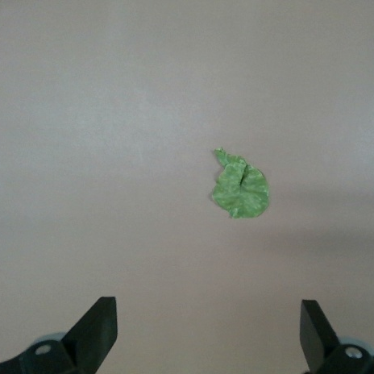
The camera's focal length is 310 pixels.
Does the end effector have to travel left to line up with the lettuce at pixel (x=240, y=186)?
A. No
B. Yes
A

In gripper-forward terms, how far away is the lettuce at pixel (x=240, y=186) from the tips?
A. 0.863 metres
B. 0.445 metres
B

